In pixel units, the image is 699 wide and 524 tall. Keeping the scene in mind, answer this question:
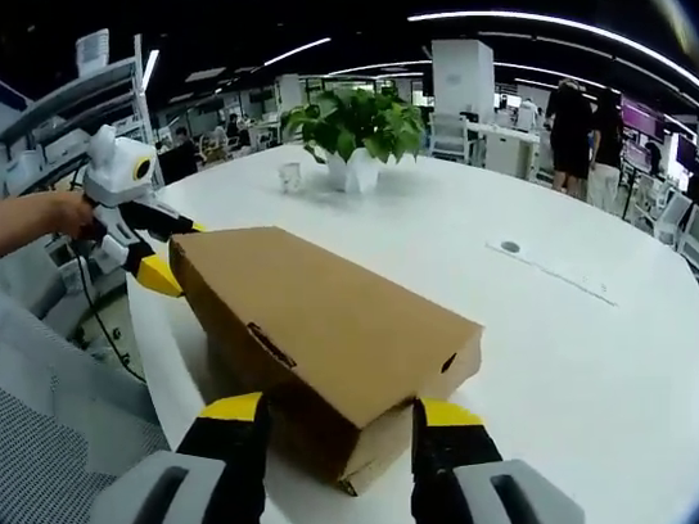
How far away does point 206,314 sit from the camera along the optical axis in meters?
0.17

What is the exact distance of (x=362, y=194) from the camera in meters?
0.73

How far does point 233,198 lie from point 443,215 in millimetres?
659

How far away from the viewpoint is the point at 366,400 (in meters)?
0.10

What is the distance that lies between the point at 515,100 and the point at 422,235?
6421mm

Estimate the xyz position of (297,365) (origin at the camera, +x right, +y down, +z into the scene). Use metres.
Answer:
(-0.022, 0.044, 0.108)

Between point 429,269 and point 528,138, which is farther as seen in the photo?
point 528,138

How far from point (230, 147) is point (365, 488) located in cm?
610.9

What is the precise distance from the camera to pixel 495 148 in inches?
100.11

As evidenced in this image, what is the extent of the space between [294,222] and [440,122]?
3.02 metres

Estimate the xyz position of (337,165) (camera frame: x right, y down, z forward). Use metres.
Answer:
(-0.032, -0.268, 0.716)

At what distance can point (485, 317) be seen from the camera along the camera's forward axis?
0.32 m

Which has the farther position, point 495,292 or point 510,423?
point 495,292

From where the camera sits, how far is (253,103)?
18.178ft

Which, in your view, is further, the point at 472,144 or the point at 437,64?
the point at 437,64

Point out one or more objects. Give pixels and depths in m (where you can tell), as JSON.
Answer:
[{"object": "grey mesh chair", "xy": [31, 428]}, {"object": "box", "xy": [327, 312], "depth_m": 0.144}, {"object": "plant", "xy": [352, 134], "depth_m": 0.587}]

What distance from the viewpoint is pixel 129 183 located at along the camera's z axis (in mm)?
203

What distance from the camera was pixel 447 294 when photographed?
0.37 metres
